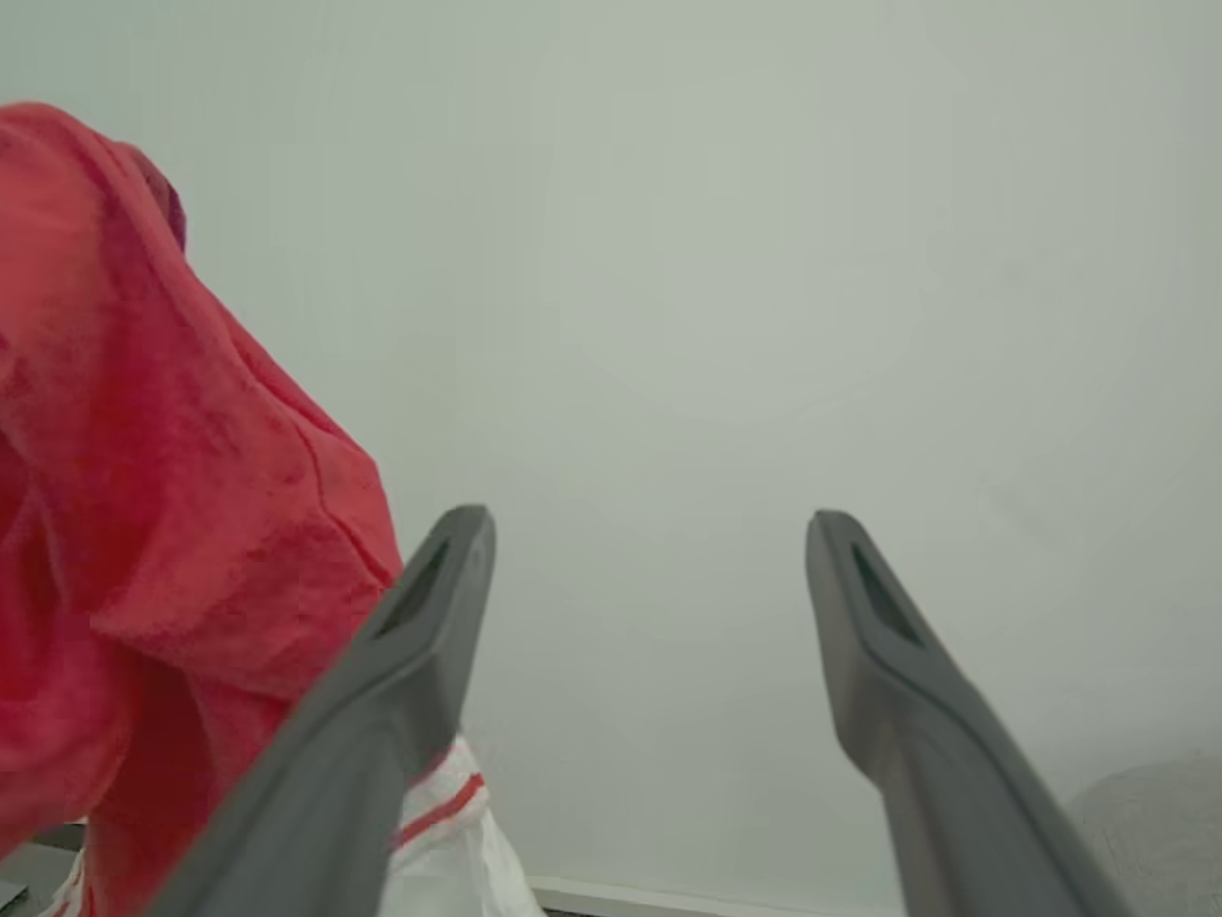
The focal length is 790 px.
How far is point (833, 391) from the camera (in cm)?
54.8
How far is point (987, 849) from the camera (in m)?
0.06
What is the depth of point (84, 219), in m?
0.17
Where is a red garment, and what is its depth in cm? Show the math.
Position in the image: (80, 543)
Endpoints: (46, 824), (119, 144)
Size in pixels = √((119 - 46)² + (824 - 144)²) = 684 px
True size ≈ 15.7 cm
Distance = focal length × true size / size in pixels = 790 × 15.7 / 684 = 18.1 cm
